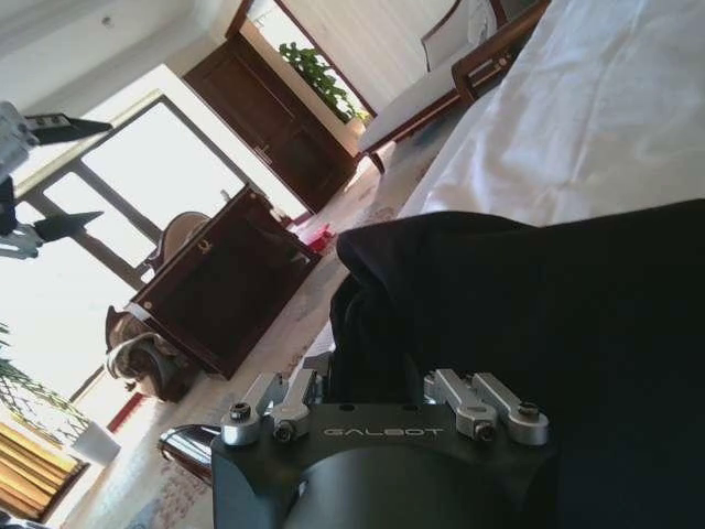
Straight-line distance, the spot at pixel column 362, row 18 to the spot at pixel column 615, row 47 (metres)?
3.89 metres
I want the depth gap: how far behind the spot at pixel column 362, row 18 is the spot at pixel column 105, row 195 (metres)?
0.70 metres
Depth estimate for the spot at pixel column 328, row 49, please. Report lengths in metres.
4.29 metres
